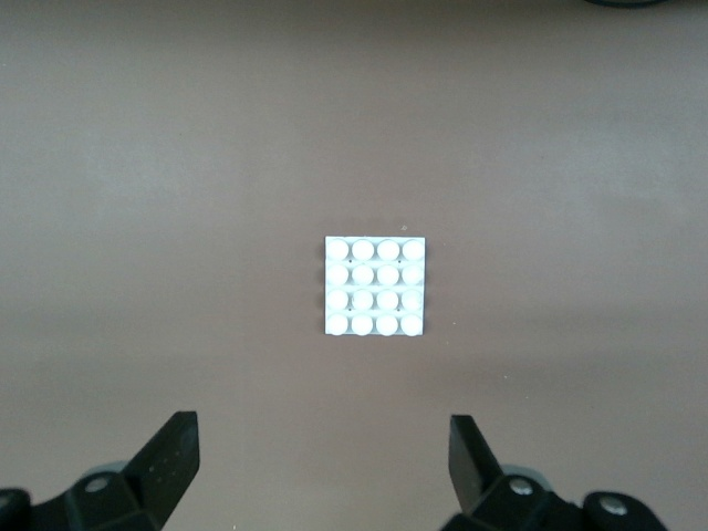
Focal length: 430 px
Please tell me the depth of the spot at pixel (x=589, y=99) as seen from the camera. (in meters)
0.536m.
For this image, determine the depth of the spot at pixel (x=283, y=314). (in meters)
0.565m.
What depth does the camera see the spot at pixel (x=14, y=262) at in meters?
0.560m.
Distance of the spot at pixel (x=589, y=99) relative to the spot at pixel (x=283, y=314) in meters?
0.478m.
How far from the camera would you say the spot at pixel (x=228, y=35) is in meters?
0.533m.
What's the depth of the spot at pixel (x=363, y=20) in this frame in meters?
0.530m.
